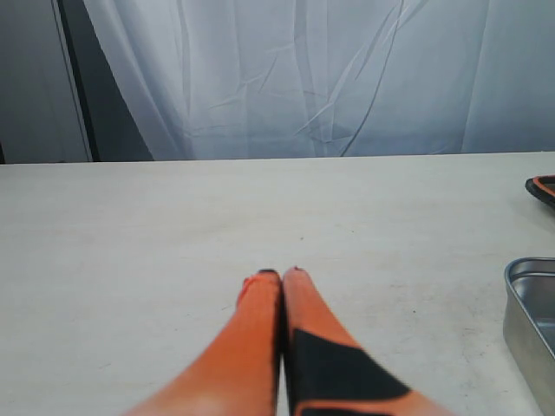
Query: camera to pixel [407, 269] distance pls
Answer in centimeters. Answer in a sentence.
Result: From the lens, pixel [407, 269] is about 44.5 cm away.
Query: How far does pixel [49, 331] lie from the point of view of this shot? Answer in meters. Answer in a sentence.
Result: Pixel [49, 331] appears at a camera distance of 0.375 m.
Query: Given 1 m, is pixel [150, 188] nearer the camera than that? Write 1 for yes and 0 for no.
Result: 1
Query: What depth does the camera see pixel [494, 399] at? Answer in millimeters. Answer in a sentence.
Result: Pixel [494, 399] is at a depth of 313 mm.
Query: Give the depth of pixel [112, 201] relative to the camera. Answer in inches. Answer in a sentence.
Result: The camera sees pixel [112, 201] at a depth of 22.9 in.
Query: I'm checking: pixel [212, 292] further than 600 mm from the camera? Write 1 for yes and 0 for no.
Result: 0
